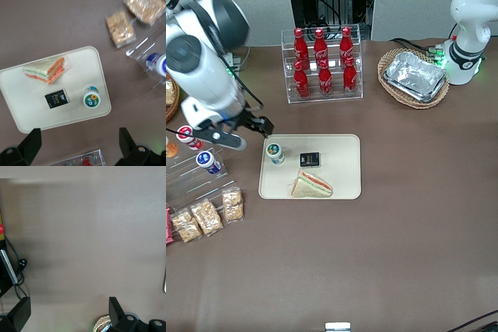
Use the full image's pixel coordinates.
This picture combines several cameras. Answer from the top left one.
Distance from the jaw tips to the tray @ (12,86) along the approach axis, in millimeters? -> 343 millimeters
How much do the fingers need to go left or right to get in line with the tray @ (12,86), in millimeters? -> left 283 millimeters
